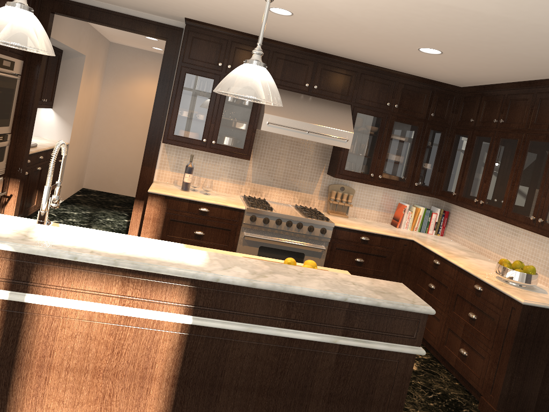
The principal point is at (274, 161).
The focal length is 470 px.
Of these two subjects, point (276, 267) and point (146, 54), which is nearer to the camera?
point (276, 267)

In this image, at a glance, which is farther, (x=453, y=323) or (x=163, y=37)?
(x=163, y=37)

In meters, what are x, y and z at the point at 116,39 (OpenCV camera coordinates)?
(-2.57, -1.97, 7.71)

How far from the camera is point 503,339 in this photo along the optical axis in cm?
342

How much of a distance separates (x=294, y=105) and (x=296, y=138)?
1.92ft

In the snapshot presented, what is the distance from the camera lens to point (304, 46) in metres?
4.82

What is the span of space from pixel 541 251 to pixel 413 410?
1786 mm

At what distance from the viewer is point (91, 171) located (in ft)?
27.3

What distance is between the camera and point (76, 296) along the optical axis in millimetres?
1799

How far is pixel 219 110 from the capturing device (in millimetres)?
4795

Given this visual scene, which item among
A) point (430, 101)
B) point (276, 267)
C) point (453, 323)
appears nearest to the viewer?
point (276, 267)

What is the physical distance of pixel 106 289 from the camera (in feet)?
5.99

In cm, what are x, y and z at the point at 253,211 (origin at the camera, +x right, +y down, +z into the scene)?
(-20, 48, 457)

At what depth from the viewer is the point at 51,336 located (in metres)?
1.81

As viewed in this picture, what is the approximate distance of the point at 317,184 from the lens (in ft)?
17.6

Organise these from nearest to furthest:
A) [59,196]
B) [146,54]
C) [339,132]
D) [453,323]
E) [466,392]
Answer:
[59,196] → [466,392] → [453,323] → [339,132] → [146,54]

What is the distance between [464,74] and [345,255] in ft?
6.94

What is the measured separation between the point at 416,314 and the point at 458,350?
2263 mm

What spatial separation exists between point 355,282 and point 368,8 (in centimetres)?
179

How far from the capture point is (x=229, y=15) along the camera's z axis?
4115 mm

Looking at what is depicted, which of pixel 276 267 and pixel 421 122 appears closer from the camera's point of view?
pixel 276 267

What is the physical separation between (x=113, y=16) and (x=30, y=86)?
42.9 inches

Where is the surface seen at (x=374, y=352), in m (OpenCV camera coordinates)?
(0.43, 0.82, 2.03)
